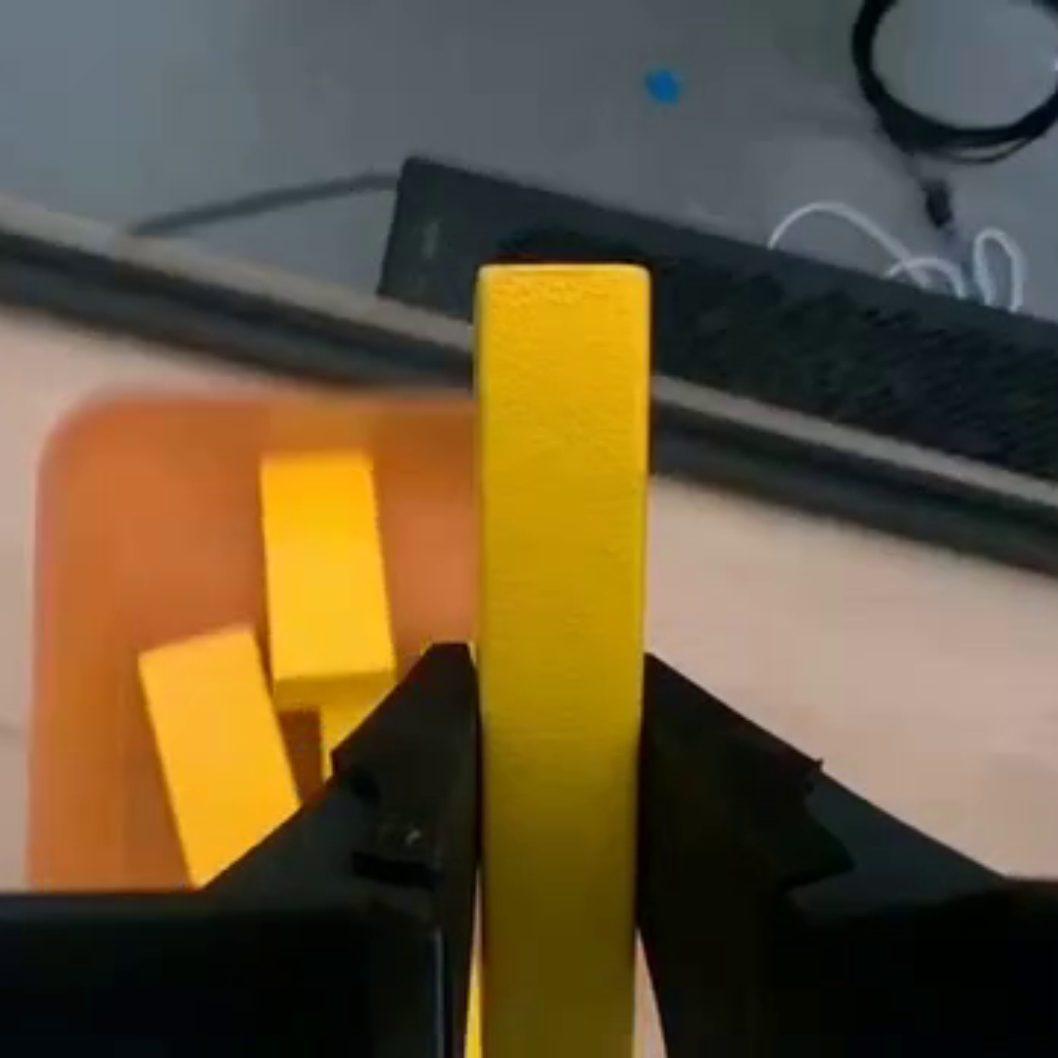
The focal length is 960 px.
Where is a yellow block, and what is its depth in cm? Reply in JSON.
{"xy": [565, 589], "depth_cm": 8.5}
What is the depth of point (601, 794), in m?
0.09
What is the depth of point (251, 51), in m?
1.18
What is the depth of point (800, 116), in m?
1.30
